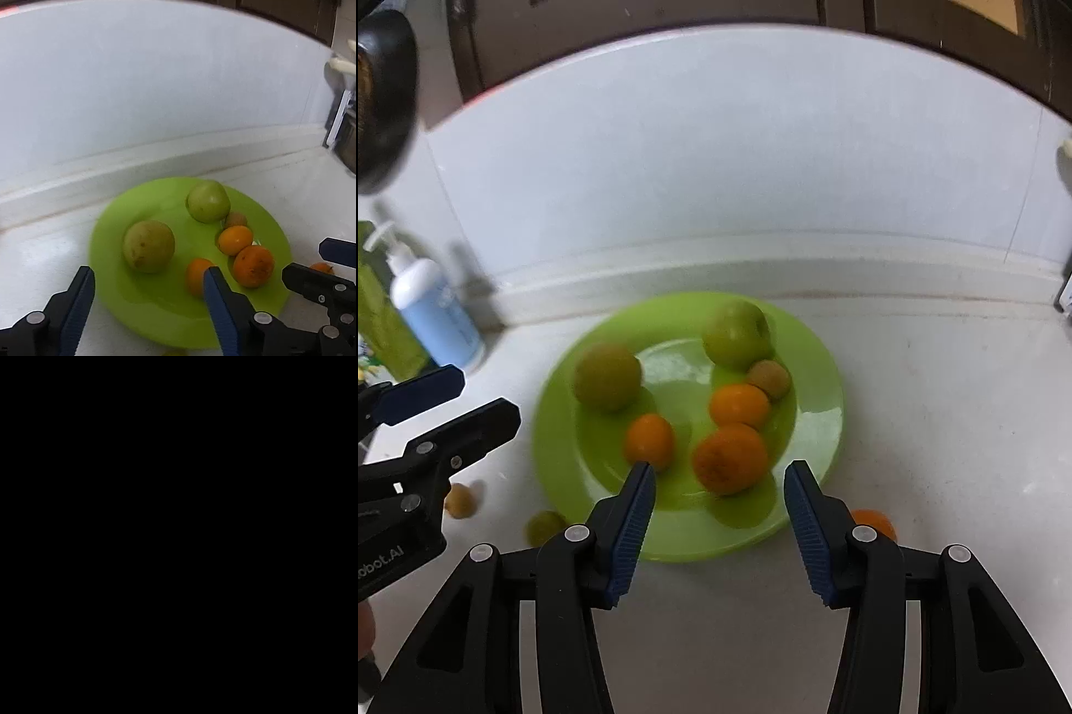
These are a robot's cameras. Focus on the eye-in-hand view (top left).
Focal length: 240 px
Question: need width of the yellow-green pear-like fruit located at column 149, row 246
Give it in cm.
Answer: 4.9 cm, roughly.

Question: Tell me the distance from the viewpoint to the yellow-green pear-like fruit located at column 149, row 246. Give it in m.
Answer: Around 0.210 m.

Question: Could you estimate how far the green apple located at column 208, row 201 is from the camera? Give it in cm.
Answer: Depth: 26.3 cm.

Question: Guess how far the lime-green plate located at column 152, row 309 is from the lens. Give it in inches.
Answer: I'd say 8.0 in.

